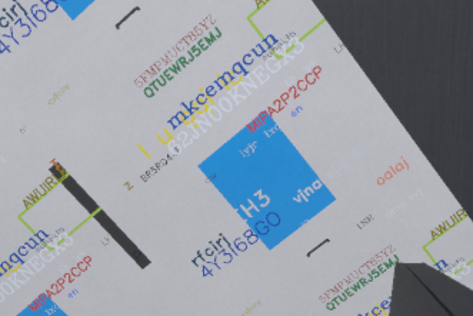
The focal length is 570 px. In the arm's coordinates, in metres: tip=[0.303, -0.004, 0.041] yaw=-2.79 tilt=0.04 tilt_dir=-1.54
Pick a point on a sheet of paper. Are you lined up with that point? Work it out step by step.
Sheet of paper: pixel (77, 160)
Spot straight below the gripper: (182, 209)
Offset right in the picture ≈ -0.031 m
Offset up in the picture ≈ 0.016 m
Picture right, in the arm's axes = (cos(yaw), sin(yaw)) = (cos(-2.79), sin(-2.79)) = (-0.939, -0.344)
Picture up, in the arm's axes = (-sin(yaw), cos(yaw)) = (0.344, -0.939)
Move = offset right * picture right + offset up * picture up = -0.031 * (-0.939, -0.344) + 0.016 * (0.344, -0.939) = (0.035, -0.004) m
Goal = tip + move = (0.303, -0.004) + (0.035, -0.004) = (0.338, -0.008) m
Distance to move = sqrt(0.035^2 + (-0.004)^2) = 0.035 m
Lined up (within 0.02 m)? 0.035 >= 0.02, so no
